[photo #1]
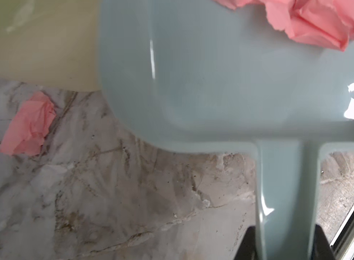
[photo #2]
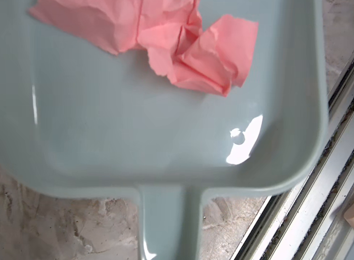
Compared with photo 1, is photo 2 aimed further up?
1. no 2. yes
2.
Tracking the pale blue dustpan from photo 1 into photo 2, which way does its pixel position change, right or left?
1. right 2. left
2.
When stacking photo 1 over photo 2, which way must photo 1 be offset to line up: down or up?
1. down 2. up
1.
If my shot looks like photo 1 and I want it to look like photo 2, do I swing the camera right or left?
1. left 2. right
2.
